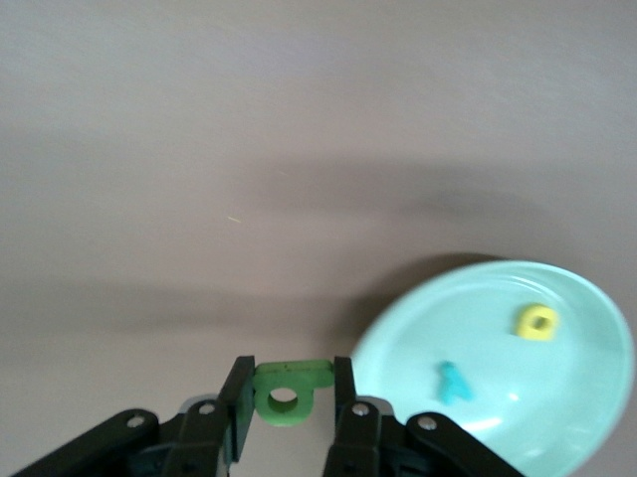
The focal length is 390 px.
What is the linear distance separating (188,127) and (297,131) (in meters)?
0.060

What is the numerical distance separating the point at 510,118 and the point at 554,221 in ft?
0.246

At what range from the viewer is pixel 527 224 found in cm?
24.7

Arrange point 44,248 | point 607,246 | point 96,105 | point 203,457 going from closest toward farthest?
point 203,457 → point 96,105 → point 44,248 → point 607,246

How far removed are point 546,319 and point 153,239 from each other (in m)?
0.261

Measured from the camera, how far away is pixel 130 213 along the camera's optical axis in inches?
8.79

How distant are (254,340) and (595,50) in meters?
0.269

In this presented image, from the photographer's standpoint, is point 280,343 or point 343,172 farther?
point 280,343

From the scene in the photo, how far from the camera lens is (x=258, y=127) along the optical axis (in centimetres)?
21.5

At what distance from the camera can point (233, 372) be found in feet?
0.472

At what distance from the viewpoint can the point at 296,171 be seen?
224 mm

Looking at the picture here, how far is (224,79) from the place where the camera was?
0.674ft

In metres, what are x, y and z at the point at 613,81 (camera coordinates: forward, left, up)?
(0.224, -0.171, 0.093)

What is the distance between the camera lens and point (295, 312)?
0.825ft

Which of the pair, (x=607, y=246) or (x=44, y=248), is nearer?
(x=44, y=248)

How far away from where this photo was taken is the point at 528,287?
0.249 meters

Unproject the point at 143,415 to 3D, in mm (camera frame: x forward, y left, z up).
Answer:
(113, 52, -52)

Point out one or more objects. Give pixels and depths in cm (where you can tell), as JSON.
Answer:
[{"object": "dark green letter", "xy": [289, 391]}, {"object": "yellow letter", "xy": [537, 322], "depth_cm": 26.2}, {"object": "green plate", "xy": [498, 358], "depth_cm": 27.2}]
